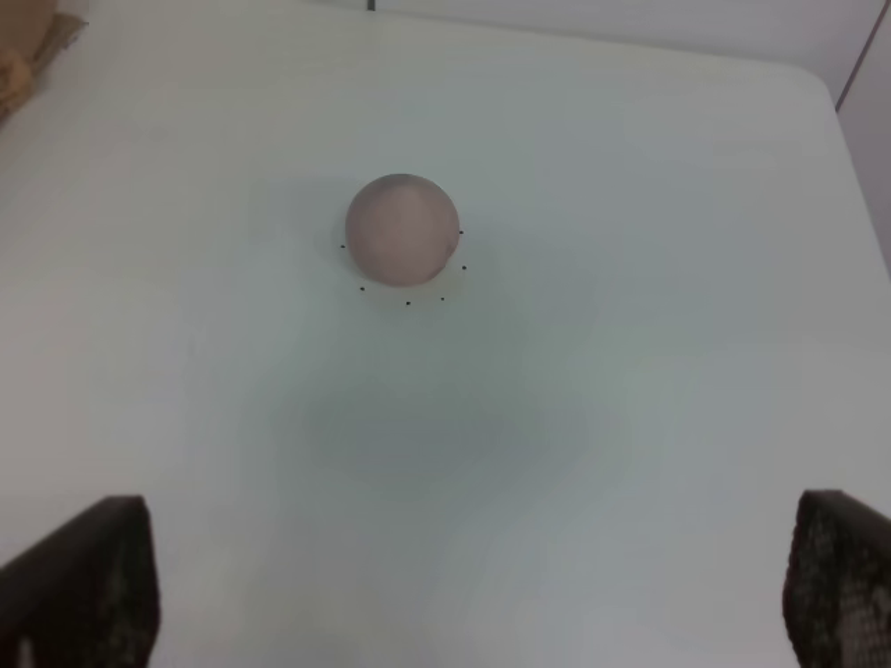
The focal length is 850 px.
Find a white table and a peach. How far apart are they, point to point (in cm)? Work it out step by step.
White table: at (627, 416), depth: about 46.4 cm
Peach: at (401, 231), depth: about 46.1 cm
Difference in the image plane: about 15.9 cm
Depth difference = 46.4 - 46.1 = 0.3 cm
Straight-line distance = sqrt(difference in the image plane^2 + depth difference^2) = sqrt(15.9^2 + 0.3^2) = 15.9 cm
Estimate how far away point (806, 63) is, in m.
0.715
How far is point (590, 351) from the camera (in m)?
0.492
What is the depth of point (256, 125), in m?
0.605
